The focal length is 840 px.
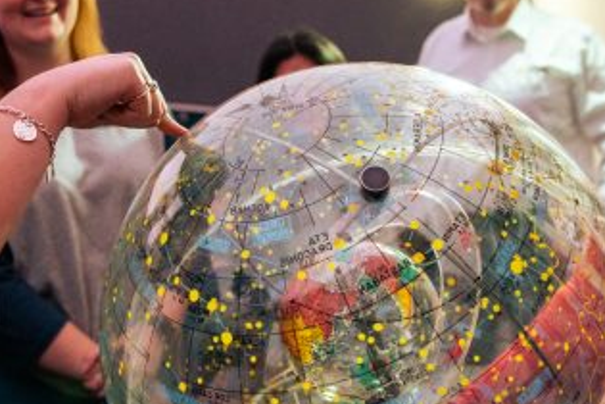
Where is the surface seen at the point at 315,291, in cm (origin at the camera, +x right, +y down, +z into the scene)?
(1, 7, 65)

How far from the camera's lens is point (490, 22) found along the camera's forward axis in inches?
107

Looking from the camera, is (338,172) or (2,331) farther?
(2,331)

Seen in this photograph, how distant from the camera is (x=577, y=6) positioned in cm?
310

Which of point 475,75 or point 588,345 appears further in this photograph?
point 475,75

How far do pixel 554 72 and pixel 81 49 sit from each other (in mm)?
1446

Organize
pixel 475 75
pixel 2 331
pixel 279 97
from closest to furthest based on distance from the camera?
pixel 279 97
pixel 2 331
pixel 475 75

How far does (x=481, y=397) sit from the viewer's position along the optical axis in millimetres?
642

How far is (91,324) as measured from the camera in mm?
1538

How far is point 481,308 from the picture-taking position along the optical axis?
0.66 m

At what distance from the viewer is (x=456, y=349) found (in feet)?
2.12

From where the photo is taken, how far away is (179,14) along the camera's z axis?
4968 mm

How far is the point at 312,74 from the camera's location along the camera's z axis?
31.0 inches

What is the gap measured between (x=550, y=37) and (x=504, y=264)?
6.68 feet

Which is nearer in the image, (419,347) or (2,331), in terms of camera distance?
(419,347)

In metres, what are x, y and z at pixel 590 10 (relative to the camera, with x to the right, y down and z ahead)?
(1.03, -0.69, 3.03)

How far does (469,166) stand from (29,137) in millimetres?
361

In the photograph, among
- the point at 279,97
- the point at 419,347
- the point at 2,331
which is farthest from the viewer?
the point at 2,331

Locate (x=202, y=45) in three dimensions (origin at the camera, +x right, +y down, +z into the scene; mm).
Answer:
(-598, -937, 4961)

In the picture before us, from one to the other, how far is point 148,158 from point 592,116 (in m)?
1.50

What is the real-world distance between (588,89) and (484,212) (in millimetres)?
1977

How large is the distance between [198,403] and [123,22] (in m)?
4.69

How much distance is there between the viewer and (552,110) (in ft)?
8.30
